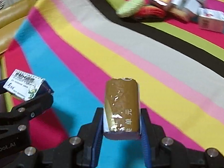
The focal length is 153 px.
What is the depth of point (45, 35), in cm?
36.6
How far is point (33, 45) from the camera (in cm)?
35.1
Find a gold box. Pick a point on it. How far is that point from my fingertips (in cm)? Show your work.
Where the fingertips would meet: at (123, 117), depth: about 12.9 cm
Gold box: at (121, 108), depth: about 10.8 cm
Ahead = object depth - fingertip depth = 10.8 - 12.9 = -2.1 cm
Right of the fingertips: about -0.1 cm
Down from the fingertips: about -1.3 cm
Distance = sqrt(ahead^2 + right^2 + down^2) = sqrt((-2.1)^2 + (-0.1)^2 + (-1.3)^2) = 2.5 cm
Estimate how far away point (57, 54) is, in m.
0.306
